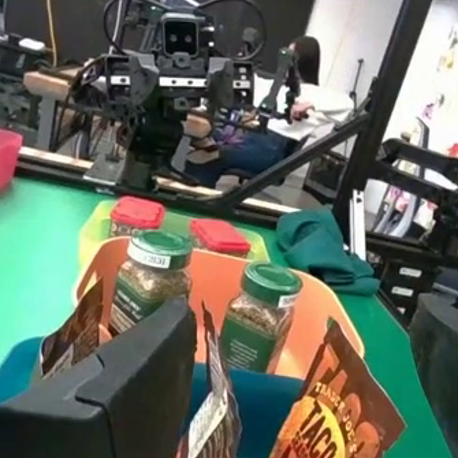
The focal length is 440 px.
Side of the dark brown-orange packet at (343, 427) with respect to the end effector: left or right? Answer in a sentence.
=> To reach the dark brown-orange packet at (343, 427), the hand has to go right.
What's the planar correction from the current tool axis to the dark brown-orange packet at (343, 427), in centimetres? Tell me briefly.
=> Move 2.9 cm right and 9.7 cm down.
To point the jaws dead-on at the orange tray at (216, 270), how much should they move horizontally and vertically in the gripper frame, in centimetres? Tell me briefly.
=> You'd move 5.3 cm left and 11.4 cm down.
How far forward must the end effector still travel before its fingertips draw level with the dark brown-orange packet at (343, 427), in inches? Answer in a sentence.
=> Depth-wise, along the approach, the dark brown-orange packet at (343, 427) lies in front of the fingers by 2.7 in.
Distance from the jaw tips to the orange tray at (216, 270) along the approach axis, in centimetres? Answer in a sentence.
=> The fingertips would draw level with the orange tray at (216, 270) after a forward move of 29.1 cm.
